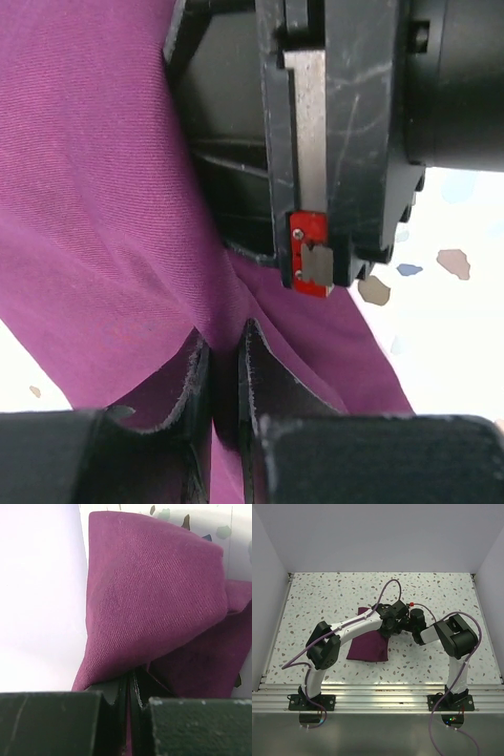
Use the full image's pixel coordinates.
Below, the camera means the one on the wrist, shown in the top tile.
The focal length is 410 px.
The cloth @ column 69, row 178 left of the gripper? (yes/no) Yes
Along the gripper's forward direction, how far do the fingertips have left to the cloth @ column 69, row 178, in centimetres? Approximately 3.2 cm
